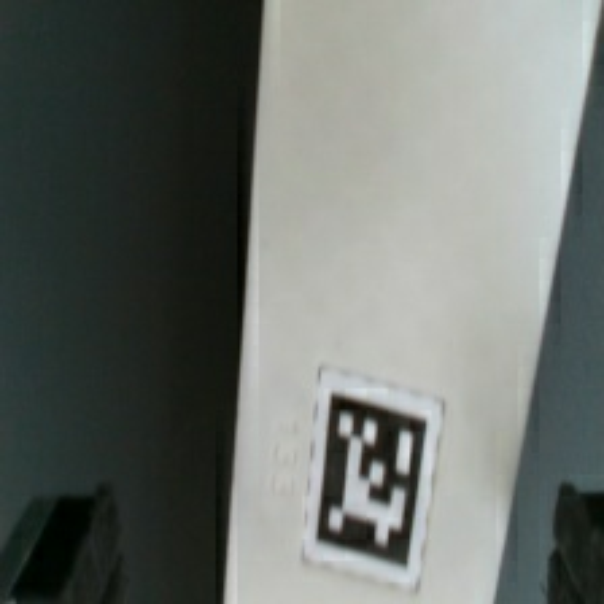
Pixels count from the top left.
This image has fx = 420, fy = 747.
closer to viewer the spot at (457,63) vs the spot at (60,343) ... The spot at (457,63)
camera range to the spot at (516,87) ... 7.6 centimeters
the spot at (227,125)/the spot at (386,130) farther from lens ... The spot at (227,125)
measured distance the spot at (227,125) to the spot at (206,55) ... 1.1 centimeters
